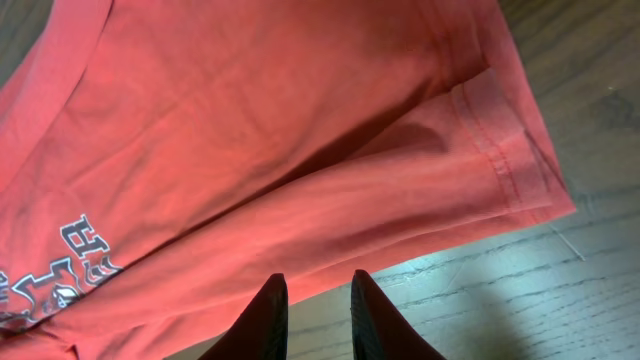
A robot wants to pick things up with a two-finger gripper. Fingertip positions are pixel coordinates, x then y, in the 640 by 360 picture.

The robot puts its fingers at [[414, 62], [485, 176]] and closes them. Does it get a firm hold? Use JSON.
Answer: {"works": true}

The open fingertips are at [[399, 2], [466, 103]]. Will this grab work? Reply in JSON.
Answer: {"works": false, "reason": "finger_hits_object"}

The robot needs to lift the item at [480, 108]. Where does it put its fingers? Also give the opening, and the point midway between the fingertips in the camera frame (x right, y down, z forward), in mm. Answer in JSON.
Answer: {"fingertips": [[406, 82], [474, 170]], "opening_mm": 57, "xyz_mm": [62, -25, 162]}

